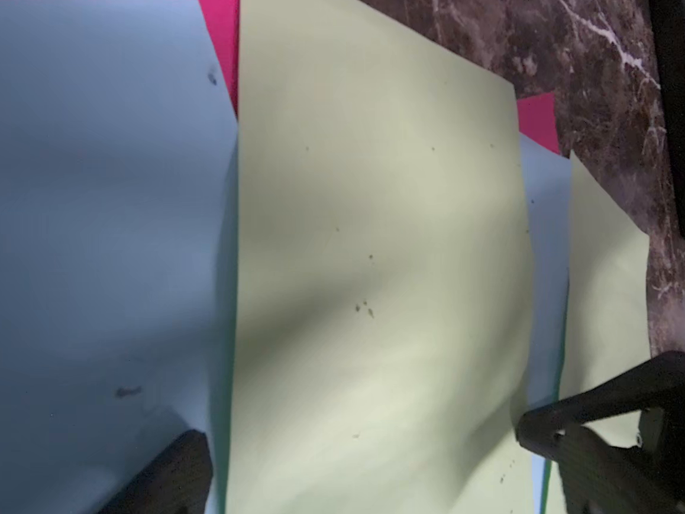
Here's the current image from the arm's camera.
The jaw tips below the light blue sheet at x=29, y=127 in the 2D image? Yep.
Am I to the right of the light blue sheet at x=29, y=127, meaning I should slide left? yep
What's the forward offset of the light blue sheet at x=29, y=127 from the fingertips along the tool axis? About 0.8 inches, forward only.
